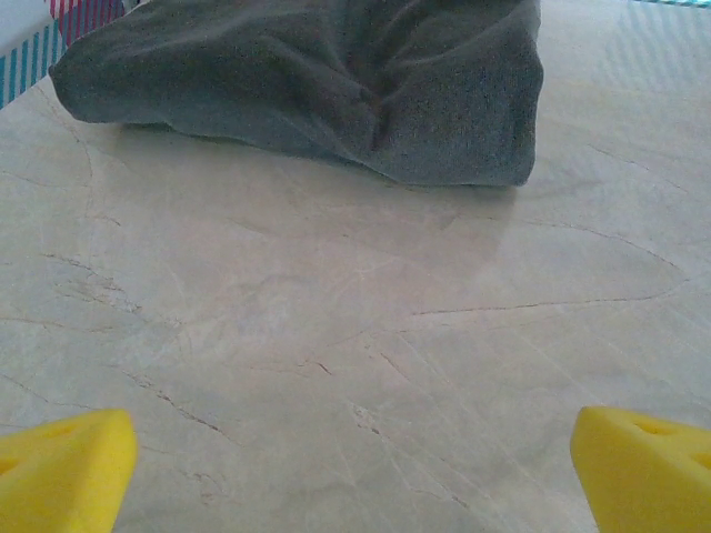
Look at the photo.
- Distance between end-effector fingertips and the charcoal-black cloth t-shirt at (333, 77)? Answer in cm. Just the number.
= 15.2
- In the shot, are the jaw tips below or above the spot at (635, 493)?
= above
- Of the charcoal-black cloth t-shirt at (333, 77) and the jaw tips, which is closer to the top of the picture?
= the charcoal-black cloth t-shirt at (333, 77)
